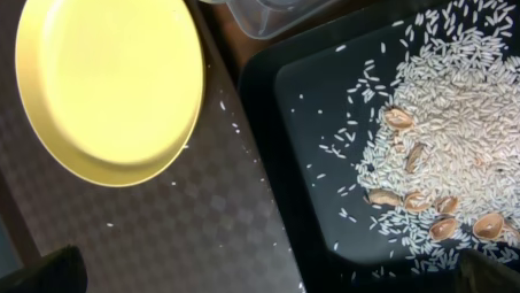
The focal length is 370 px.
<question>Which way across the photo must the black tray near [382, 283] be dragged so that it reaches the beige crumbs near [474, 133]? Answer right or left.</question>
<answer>right</answer>
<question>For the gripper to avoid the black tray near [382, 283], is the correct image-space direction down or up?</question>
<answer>up</answer>
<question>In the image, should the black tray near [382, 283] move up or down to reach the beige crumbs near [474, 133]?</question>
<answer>up</answer>
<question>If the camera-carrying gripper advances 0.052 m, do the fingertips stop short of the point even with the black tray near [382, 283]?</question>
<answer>Yes</answer>
